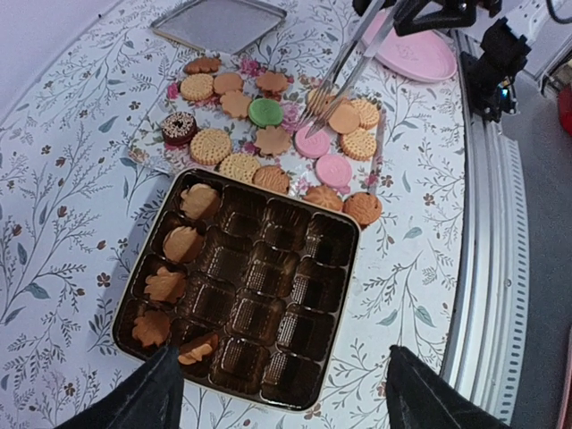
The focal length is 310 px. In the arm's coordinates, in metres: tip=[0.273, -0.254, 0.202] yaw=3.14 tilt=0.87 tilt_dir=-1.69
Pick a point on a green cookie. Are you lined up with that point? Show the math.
Green cookie: at (264, 112)
Spot straight below the gripper: (258, 347)
Offset right in the picture ≈ 0.001 m
Offset up in the picture ≈ 0.267 m
Picture right, in the arm's axes = (cos(yaw), sin(yaw)) = (cos(3.14), sin(3.14)) = (-1.000, 0.002)
Picture up, in the arm's axes = (-sin(yaw), cos(yaw)) = (-0.002, -1.000)
Move = offset right × picture right + offset up × picture up = 0.001 × (-1.000, 0.002) + 0.267 × (-0.002, -1.000) = (-0.002, -0.267) m
New position = tip + move = (0.273, -0.254) + (-0.002, -0.267) = (0.271, -0.521) m
Distance to move = √((-0.002)² + (-0.267)²) = 0.267 m
Lined up (within 0.02 m)? 0.267 ≥ 0.02, so no
